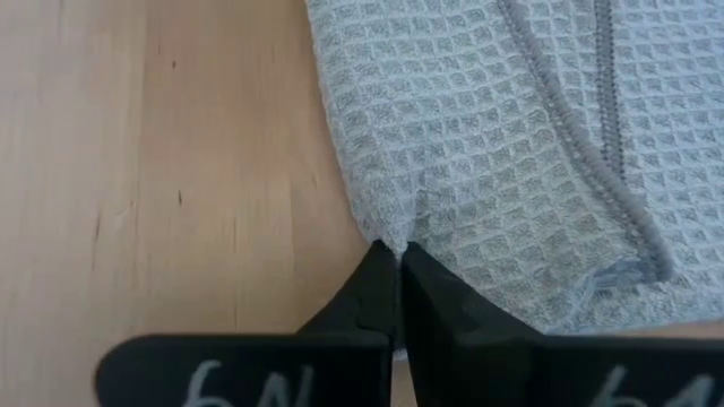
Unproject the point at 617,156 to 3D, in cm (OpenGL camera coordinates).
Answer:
(9.0, 1.7, -12.8)

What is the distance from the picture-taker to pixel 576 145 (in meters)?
0.13

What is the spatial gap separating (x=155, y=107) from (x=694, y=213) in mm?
186

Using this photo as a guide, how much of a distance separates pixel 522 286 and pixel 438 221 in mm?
32

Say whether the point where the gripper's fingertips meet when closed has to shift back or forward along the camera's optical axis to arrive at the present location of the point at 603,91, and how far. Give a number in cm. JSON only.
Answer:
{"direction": "forward", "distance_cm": 2.5}

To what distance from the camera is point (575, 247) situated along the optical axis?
11.5 centimetres

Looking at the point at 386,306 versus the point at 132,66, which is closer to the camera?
the point at 386,306

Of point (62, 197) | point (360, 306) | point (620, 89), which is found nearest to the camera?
point (360, 306)

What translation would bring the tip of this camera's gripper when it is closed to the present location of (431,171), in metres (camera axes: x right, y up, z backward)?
(0.011, 0.029, -0.009)

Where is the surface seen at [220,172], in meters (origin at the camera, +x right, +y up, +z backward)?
(-0.046, 0.010, -0.116)

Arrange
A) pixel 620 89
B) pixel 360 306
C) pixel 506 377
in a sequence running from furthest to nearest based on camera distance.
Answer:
pixel 620 89, pixel 360 306, pixel 506 377

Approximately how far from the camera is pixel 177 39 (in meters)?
0.13

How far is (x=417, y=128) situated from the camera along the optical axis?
0.394 feet

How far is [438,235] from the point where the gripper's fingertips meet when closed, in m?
0.02

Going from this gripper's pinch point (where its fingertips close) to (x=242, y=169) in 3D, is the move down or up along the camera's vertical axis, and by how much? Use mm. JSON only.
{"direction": "up", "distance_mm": 30}

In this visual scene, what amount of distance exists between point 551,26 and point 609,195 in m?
0.07

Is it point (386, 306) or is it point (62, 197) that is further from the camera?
point (62, 197)

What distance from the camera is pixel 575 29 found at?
14.0 centimetres

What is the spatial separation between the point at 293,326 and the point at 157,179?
0.06m

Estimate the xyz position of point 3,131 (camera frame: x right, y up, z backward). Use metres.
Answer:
(-0.113, 0.023, -0.114)

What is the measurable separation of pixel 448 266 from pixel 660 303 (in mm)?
71

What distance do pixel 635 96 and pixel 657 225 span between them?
0.05 m

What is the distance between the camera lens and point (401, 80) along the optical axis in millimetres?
124

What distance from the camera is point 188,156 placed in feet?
0.38

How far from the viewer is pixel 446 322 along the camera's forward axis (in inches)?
2.44

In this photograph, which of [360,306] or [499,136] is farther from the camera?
[499,136]

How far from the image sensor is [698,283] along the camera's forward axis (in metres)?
0.12
